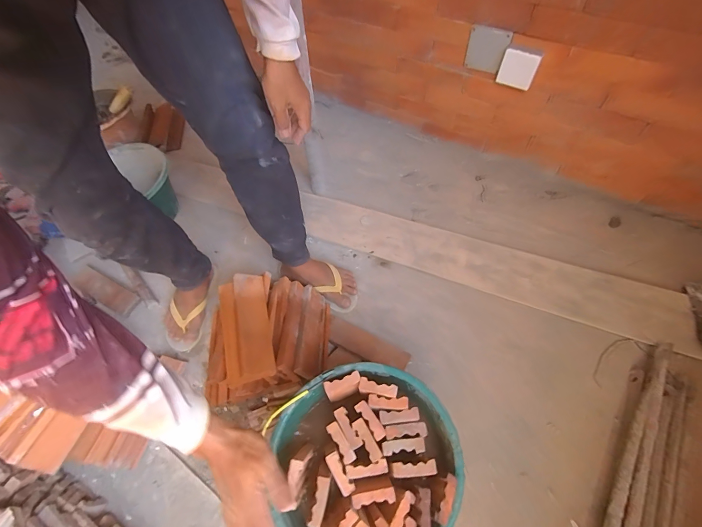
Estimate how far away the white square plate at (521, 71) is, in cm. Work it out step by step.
Edges: (524, 50), (512, 88)
Physical span ≈ 10.1 cm
Apparent span = √((524 - 512)² + (88 - 50)²) = 40 px
Focal length ≈ 330 px
Distance = focal length × physical span / apparent span = 330 × 10.1 / 40 = 83.3 cm
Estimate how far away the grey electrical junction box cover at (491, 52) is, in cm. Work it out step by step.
Edges: (493, 27), (482, 71)
Physical span ≈ 11.9 cm
Apparent span = √((493 - 482)² + (71 - 27)²) = 45 px
Distance = focal length × physical span / apparent span = 330 × 11.9 / 45 = 87.3 cm
